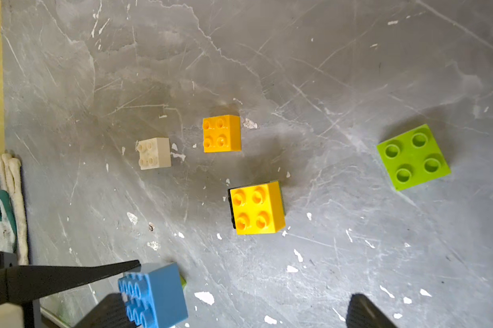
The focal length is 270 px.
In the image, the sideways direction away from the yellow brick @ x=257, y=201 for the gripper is left.
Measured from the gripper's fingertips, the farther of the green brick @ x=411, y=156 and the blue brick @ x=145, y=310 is the green brick.
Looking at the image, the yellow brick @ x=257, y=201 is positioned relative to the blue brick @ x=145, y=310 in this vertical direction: up.
